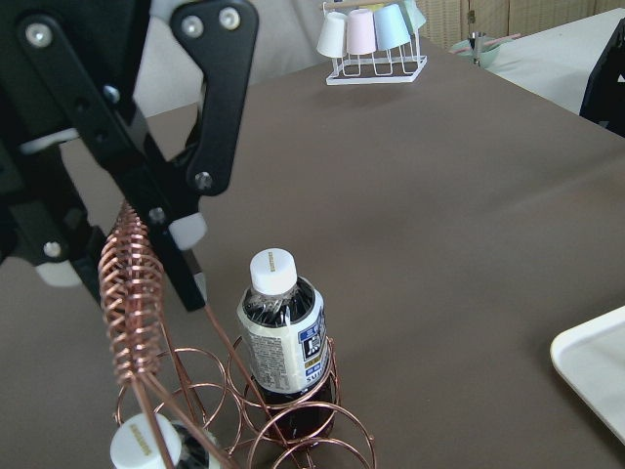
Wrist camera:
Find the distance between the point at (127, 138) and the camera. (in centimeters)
16.1 cm.
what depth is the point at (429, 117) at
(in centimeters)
89.8 cm.
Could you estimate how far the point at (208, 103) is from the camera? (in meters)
0.167 m.
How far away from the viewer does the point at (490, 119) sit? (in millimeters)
842 mm.
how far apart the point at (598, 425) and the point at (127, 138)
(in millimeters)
436 mm.
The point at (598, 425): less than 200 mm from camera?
No.
